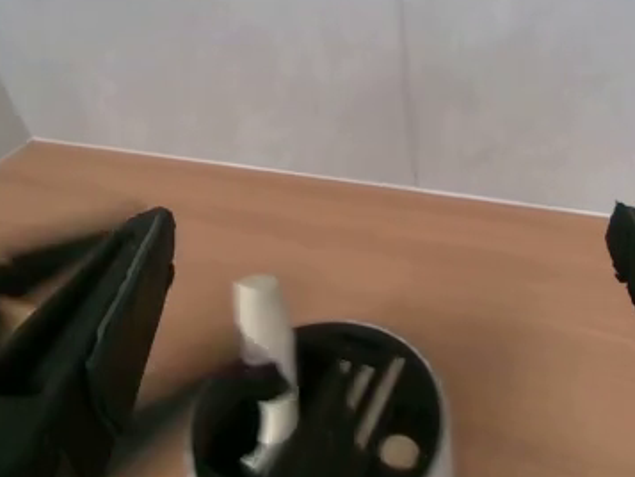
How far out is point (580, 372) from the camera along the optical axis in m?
0.56

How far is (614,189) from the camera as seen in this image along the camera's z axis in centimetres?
65.8

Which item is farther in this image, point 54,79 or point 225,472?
point 54,79

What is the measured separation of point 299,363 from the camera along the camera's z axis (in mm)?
372

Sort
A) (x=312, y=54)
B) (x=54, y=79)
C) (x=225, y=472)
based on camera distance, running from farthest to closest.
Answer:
(x=54, y=79)
(x=312, y=54)
(x=225, y=472)

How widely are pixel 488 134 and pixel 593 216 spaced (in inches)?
6.54

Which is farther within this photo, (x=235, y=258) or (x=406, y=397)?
(x=235, y=258)

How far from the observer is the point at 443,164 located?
2.483 feet

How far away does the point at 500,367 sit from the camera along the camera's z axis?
58.1 cm

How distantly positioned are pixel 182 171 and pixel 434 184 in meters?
0.43

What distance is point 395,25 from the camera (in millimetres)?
665

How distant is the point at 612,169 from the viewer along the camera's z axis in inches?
25.35

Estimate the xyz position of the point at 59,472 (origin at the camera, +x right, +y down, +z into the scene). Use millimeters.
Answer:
(-34, 31, 77)

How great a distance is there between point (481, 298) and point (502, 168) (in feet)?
0.56

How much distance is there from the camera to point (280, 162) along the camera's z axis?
0.91m

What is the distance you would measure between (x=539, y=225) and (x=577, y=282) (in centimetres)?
9.2

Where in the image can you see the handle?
(260,344)

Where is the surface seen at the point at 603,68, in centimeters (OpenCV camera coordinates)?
(29.6, -17.6, 58.1)
